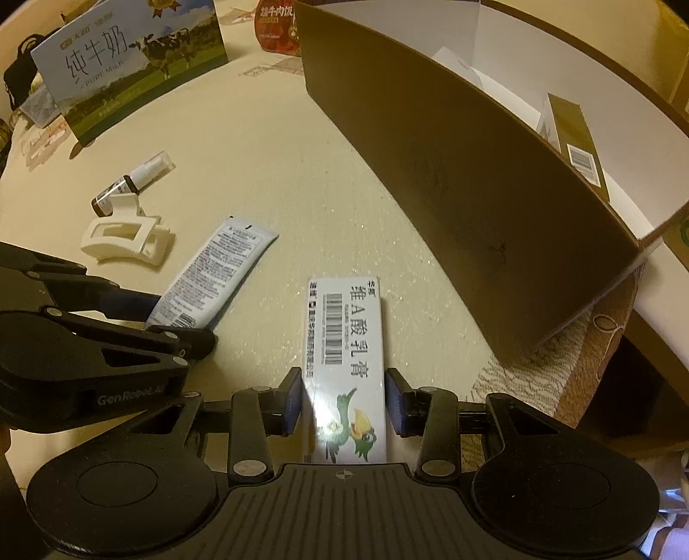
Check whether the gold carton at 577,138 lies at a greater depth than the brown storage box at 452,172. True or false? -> True
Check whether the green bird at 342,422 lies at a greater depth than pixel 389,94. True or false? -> False
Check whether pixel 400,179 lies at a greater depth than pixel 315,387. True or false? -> True
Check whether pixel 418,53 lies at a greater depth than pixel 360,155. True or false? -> False
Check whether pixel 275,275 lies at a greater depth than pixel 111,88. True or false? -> False
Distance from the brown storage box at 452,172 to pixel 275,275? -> It comes to 12.4 cm.
